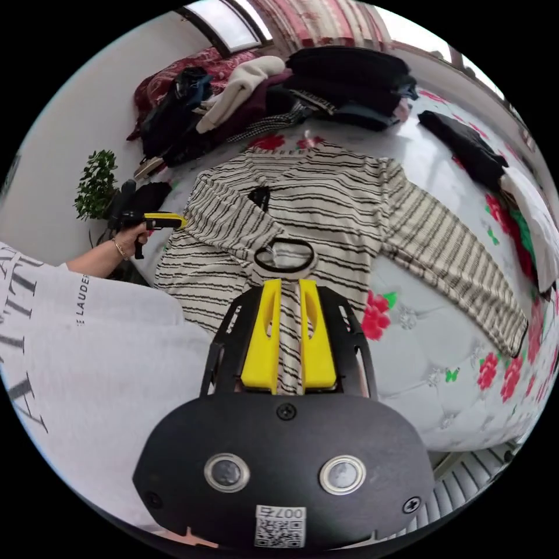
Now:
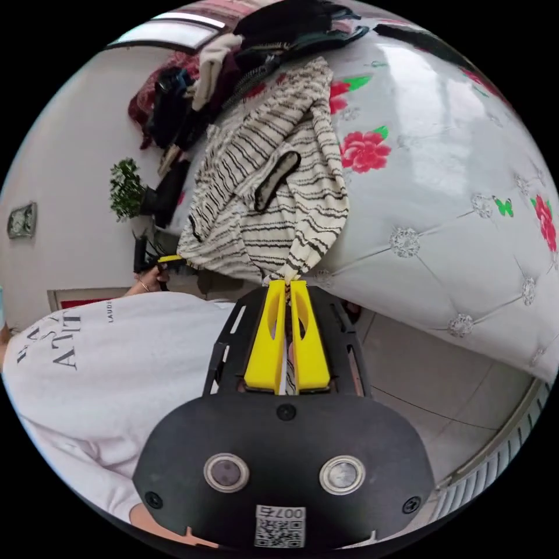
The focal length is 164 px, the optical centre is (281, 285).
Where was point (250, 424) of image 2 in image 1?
on the gripper
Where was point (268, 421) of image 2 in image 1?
on the gripper
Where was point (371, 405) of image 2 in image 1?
on the gripper
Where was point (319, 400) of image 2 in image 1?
on the gripper
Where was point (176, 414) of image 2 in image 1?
on the gripper
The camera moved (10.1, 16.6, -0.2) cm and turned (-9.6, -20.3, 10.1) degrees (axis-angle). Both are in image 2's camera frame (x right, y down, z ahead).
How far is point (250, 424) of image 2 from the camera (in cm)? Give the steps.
Match in image 1: it moves with the camera, so can't triangulate
Depth by eye ≈ 4.0 cm
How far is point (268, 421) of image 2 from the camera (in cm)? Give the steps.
Match in image 1: it moves with the camera, so can't triangulate
Depth by eye ≈ 4.1 cm
